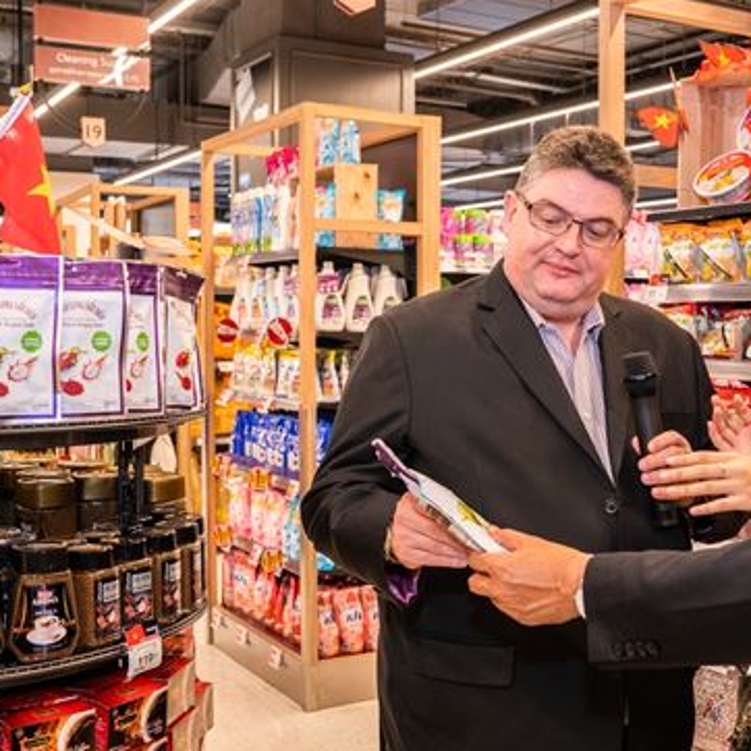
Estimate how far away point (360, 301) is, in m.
5.551
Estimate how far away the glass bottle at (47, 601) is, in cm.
229.1
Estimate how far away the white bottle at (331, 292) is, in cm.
551.2
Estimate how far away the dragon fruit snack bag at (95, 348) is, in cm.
242.2
